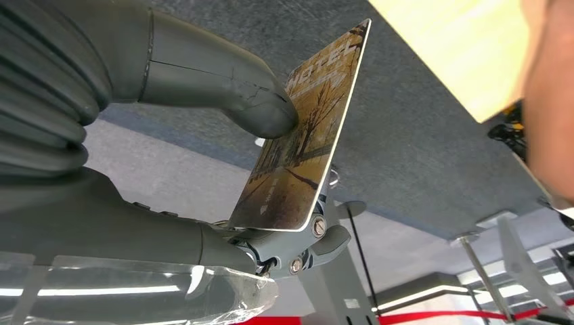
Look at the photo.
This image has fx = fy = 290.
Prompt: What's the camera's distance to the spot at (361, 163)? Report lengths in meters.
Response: approximately 1.86 m

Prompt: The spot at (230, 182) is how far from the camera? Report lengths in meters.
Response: approximately 1.78 m

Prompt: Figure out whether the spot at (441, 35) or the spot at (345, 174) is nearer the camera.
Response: the spot at (441, 35)

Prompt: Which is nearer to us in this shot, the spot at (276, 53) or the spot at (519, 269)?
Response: the spot at (276, 53)

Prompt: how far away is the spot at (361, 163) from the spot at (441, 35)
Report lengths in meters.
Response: approximately 1.57 m

